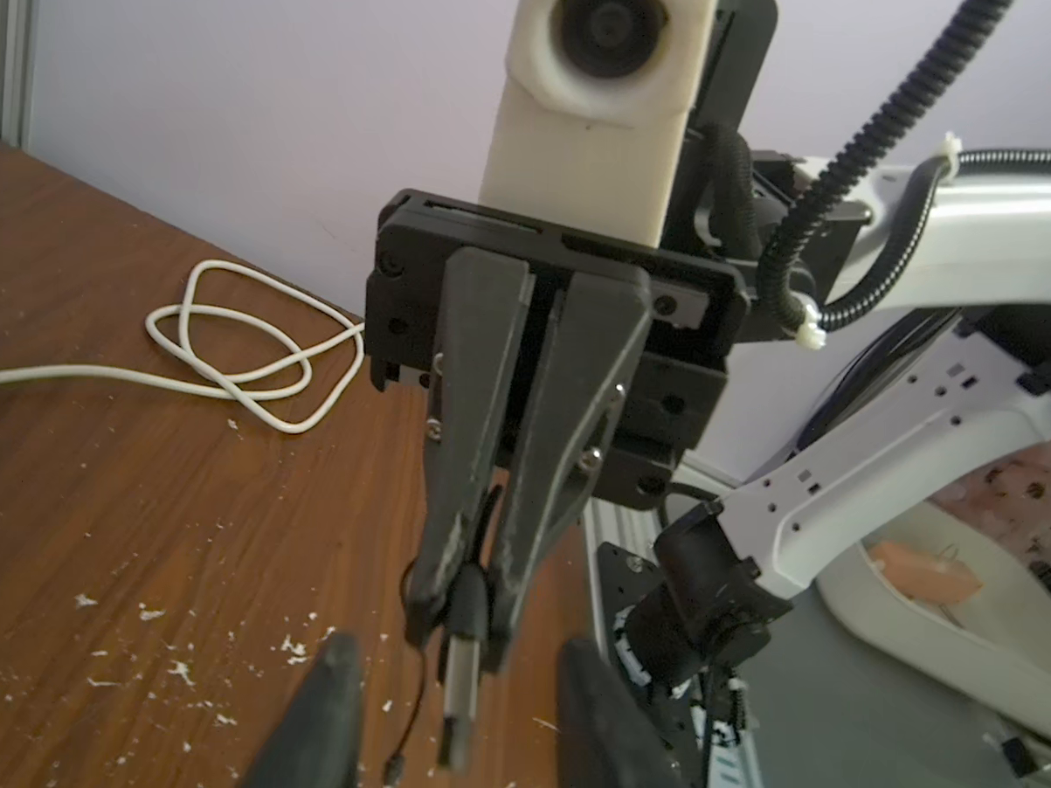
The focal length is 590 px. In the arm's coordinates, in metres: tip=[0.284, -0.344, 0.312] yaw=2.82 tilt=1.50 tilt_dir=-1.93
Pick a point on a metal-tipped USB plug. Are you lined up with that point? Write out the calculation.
Metal-tipped USB plug: at (461, 693)
Where the gripper would land if lowered vertically: (452, 647)
Gap right in the picture ~ 0.002 m
Gap up in the picture ~ -0.007 m
Picture right, in the arm's axes = (cos(yaw), sin(yaw)) = (cos(2.82), sin(2.82)) = (-0.949, 0.316)
Picture up, in the arm's axes = (-sin(yaw), cos(yaw)) = (-0.316, -0.949)
Move = gap right * picture right + gap up * picture up = 0.002 * (-0.949, 0.316) + (-0.007) * (-0.316, -0.949) = (0.000, 0.007) m
Target = tip + move = (0.284, -0.344) + (0.000, 0.007) = (0.284, -0.337) m
Distance to move = sqrt(0.000**2 + 0.007**2) = 0.007 m
Lined up (within 0.02 m)? 0.007 < 0.02, so yes
